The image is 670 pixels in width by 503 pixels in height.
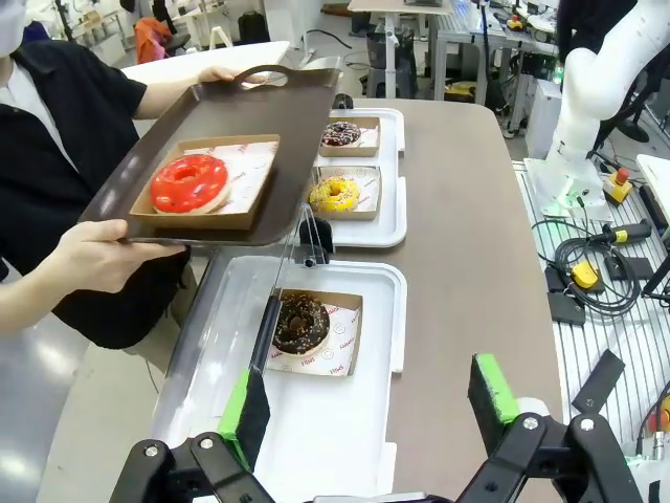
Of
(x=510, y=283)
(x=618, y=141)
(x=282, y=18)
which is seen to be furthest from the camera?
(x=282, y=18)

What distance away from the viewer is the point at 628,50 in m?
0.516

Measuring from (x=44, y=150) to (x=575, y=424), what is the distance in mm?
654

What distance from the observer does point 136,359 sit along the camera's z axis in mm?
1519

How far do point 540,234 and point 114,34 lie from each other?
5.113m

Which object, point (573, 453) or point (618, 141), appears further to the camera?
point (618, 141)

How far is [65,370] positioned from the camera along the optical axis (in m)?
1.484

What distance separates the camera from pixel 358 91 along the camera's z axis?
2772 mm

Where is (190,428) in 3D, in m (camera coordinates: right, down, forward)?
(-0.198, 0.235, 0.461)

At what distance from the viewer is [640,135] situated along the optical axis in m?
2.331

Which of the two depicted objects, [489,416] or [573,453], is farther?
[489,416]

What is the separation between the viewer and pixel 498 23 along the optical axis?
2.031 metres

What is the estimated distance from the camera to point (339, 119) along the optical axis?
0.877 metres

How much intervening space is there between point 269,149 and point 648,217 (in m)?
1.064

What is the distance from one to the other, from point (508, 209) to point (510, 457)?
0.696 m

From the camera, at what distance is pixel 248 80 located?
592 millimetres

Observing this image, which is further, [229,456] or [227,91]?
[227,91]

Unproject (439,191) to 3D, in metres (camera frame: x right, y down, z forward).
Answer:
(0.209, -0.131, 0.732)

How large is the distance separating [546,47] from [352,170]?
202.1 cm

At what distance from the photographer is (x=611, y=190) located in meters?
0.859

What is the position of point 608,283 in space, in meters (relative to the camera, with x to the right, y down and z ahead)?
(0.638, 0.062, 0.723)

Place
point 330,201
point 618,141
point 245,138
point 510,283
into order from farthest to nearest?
1. point 618,141
2. point 330,201
3. point 510,283
4. point 245,138

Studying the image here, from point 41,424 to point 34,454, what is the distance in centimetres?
15.8
